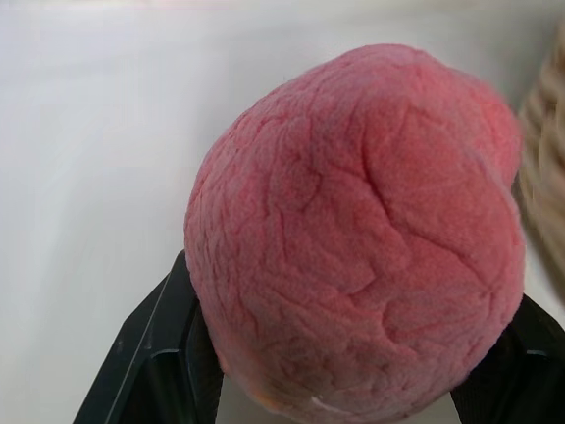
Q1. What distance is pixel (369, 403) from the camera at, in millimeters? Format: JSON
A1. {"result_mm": 60}

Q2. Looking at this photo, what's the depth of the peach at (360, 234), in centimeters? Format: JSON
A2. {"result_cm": 5.4}

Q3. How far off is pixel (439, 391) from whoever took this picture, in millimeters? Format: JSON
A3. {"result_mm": 61}

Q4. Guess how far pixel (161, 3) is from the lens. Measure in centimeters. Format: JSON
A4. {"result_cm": 23.0}

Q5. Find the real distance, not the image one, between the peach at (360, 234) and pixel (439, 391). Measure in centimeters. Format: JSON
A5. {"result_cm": 3.1}

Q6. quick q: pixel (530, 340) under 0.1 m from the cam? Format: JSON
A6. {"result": true}

